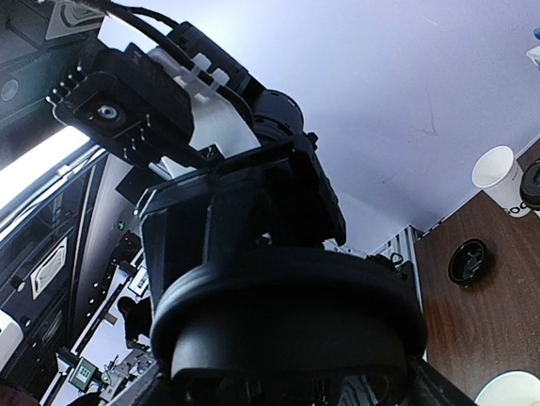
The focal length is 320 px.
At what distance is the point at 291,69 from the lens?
616 millimetres

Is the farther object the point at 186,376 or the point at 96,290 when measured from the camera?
the point at 96,290

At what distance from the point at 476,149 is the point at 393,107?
8.43 inches

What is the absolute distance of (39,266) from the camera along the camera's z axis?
3283mm

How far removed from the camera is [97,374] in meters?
2.193

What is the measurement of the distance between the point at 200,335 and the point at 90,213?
449.4 cm

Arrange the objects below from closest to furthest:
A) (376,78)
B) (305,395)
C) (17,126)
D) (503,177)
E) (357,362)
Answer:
1. (357,362)
2. (305,395)
3. (503,177)
4. (376,78)
5. (17,126)

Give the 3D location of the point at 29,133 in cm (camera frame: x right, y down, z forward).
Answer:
(-218.1, -63.2, 228.4)

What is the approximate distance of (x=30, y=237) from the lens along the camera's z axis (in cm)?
320.7

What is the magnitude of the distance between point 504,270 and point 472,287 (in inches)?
2.61

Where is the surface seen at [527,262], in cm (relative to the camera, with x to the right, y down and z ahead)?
(40.2, 9.2, 38.1)

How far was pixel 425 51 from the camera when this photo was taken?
52.1cm

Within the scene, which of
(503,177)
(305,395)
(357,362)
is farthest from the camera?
(503,177)

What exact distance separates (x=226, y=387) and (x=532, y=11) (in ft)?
2.458

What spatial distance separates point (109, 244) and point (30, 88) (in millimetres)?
2611

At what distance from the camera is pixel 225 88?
191 millimetres

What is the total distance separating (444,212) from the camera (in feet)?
2.300

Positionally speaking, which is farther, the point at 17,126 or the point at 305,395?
the point at 17,126

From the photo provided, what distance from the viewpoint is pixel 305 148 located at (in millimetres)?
144

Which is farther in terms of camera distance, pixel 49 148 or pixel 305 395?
pixel 49 148

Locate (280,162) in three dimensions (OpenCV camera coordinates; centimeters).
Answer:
(0.5, -1.8, 14.4)

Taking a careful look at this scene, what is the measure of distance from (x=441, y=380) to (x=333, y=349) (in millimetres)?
39

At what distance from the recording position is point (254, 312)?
0.068m
